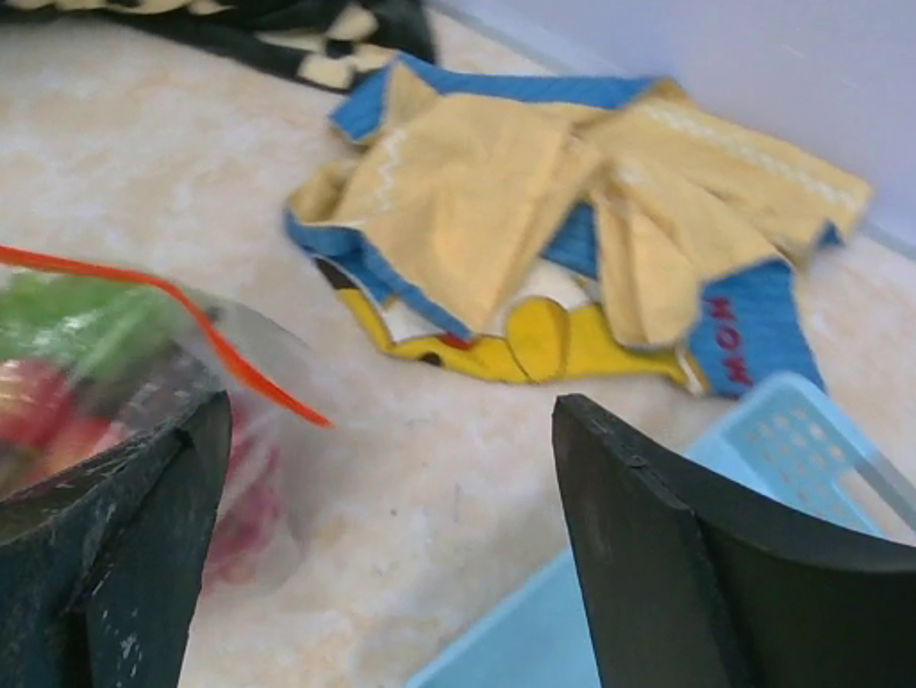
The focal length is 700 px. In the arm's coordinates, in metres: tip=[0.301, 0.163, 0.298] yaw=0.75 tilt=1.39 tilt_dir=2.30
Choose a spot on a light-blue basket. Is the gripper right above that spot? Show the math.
Light-blue basket: pixel (520, 672)
Going straight down, the gripper lands at: (329, 591)
Error right in the picture ≈ 0.107 m
Error up in the picture ≈ -0.041 m
Picture right, in the arm's axes = (cos(yaw), sin(yaw)) = (cos(0.75), sin(0.75)) = (0.732, 0.682)
Picture up, in the arm's axes = (-sin(yaw), cos(yaw)) = (-0.682, 0.732)
Move = error right · picture right + error up · picture up = 0.107 · (0.732, 0.682) + (-0.041) · (-0.682, 0.732) = (0.106, 0.043) m
New position = tip + move = (0.301, 0.163) + (0.106, 0.043) = (0.407, 0.206) m
Length of the move = √(0.106² + 0.043²) = 0.114 m
Lined up (within 0.02 m)? 0.114 ≥ 0.02, so no
